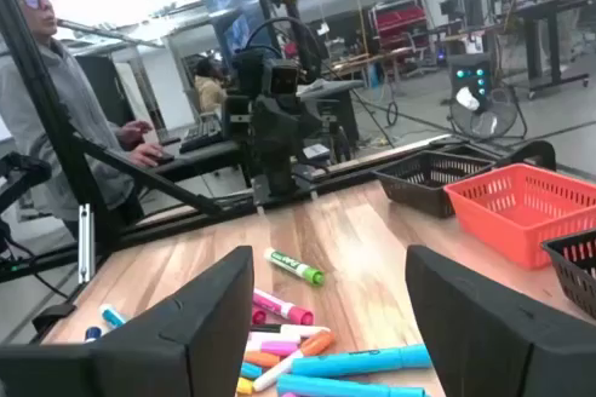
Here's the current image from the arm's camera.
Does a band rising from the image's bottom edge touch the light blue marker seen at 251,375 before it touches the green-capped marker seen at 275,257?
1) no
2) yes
2) yes

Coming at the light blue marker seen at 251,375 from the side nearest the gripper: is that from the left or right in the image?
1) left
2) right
2) right

